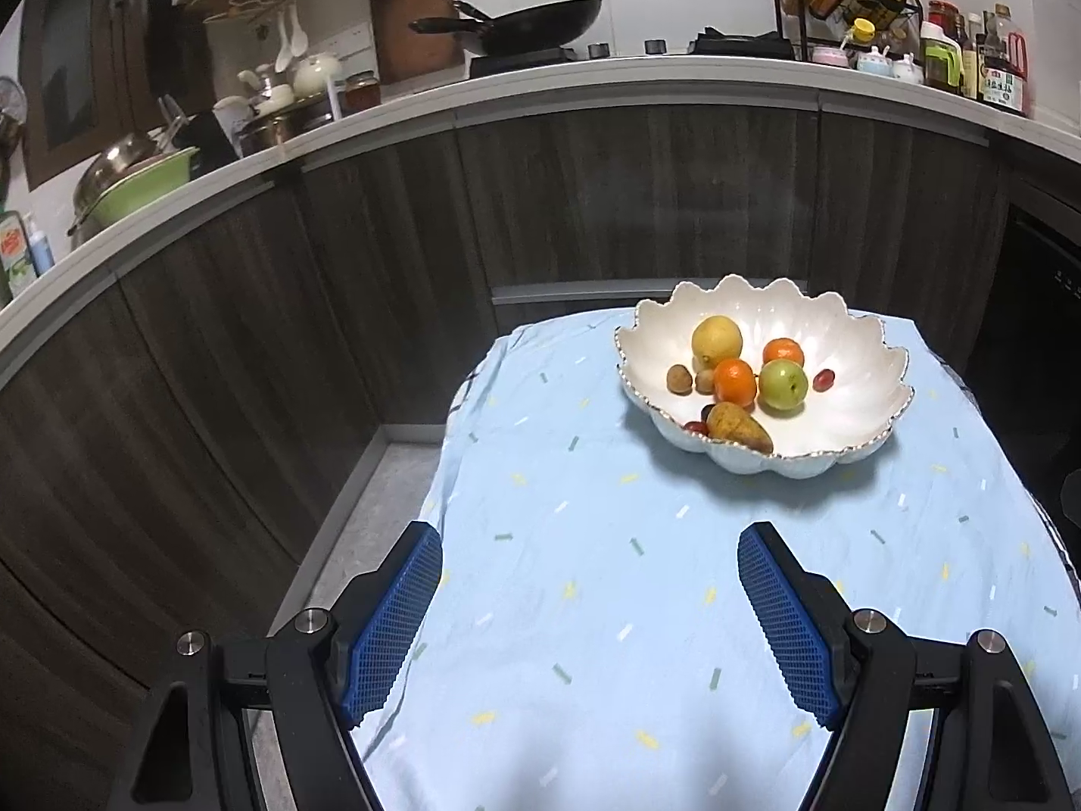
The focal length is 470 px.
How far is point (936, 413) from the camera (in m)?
0.38
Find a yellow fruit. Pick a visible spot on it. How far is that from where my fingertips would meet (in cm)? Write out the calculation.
Where the fingertips would meet: pixel (589, 527), depth ≈ 13.1 cm
Yellow fruit: pixel (714, 339), depth ≈ 44.2 cm
Forward = object depth − fingertip depth = 44.2 − 13.1 = 31.1 cm
Right of the fingertips ≈ 12.3 cm
Down from the fingertips ≈ -9.9 cm
Total distance = √(forward² + right² + down²) = √(31.1² + 12.3² + (-9.9)²) = 34.9 cm
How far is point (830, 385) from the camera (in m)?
0.43
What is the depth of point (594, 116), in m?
0.62
